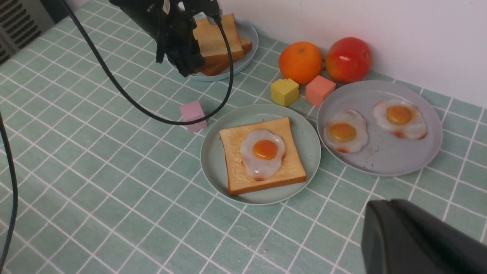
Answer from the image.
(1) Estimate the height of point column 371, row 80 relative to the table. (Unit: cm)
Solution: about 2.6 centimetres
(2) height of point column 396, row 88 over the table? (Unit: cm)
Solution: about 1.9 centimetres
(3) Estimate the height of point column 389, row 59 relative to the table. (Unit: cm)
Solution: about 4.2 centimetres
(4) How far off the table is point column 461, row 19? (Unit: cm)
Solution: about 14.5 centimetres
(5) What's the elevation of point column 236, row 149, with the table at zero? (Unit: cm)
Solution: about 3.7 centimetres
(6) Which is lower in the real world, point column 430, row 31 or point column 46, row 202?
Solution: point column 46, row 202
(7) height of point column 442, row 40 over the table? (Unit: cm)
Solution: about 10.5 centimetres
